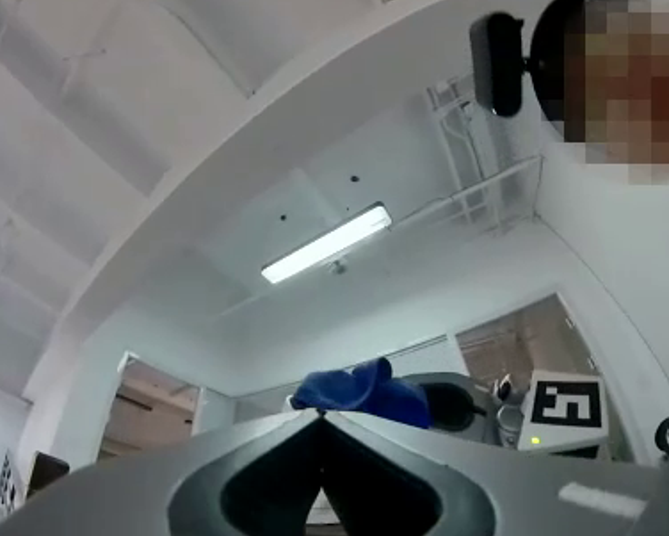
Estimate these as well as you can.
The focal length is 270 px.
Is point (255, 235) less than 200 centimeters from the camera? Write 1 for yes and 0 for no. 0
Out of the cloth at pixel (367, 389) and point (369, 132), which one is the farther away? Point (369, 132)
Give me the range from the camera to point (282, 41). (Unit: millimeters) Approx. 1442 millimeters
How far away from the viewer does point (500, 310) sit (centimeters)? Approx. 218.2 centimeters
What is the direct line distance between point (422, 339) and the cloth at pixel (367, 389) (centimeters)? Approx. 241.5 centimeters
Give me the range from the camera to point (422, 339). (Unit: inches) Approx. 94.2 inches
